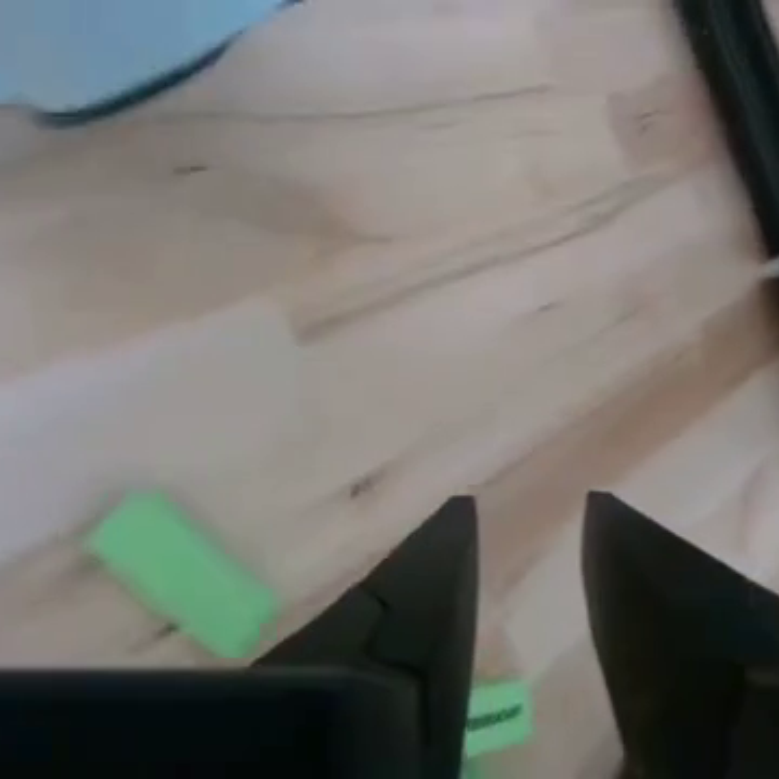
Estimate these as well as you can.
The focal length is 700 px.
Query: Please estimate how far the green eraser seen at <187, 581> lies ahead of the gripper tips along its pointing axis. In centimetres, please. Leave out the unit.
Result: 7.3
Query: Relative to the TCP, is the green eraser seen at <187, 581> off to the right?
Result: No
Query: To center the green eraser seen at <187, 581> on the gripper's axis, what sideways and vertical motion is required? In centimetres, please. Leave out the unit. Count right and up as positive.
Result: (-9.2, -6.3)
